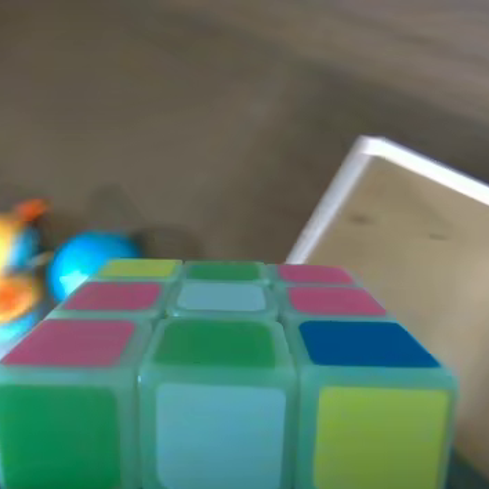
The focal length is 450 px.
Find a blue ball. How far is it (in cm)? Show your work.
Position in the image: (93, 247)
Edge pixels: (48, 279), (125, 236)
Apparent size = √((125 - 48)² + (279 - 236)²) = 88 px
True size ≈ 6.2 cm
Distance = focal length · true size / apparent size = 450 · 6.2 / 88 = 31.7 cm
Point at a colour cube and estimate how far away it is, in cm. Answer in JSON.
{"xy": [218, 379], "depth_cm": 5.5}
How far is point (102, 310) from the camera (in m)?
0.077
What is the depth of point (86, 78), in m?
0.404
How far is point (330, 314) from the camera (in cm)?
7.6
